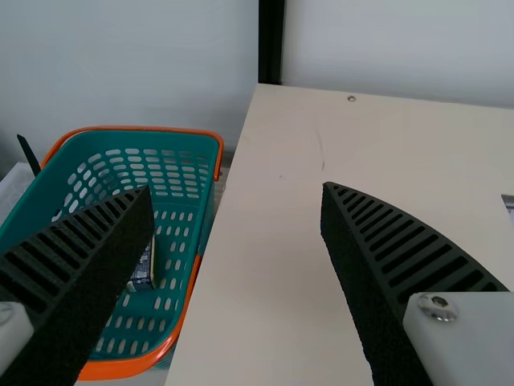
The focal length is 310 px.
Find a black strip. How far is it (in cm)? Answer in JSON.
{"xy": [274, 62], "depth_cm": 53.6}
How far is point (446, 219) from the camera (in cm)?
38.2
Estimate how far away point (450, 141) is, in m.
0.471
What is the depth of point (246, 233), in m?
0.368
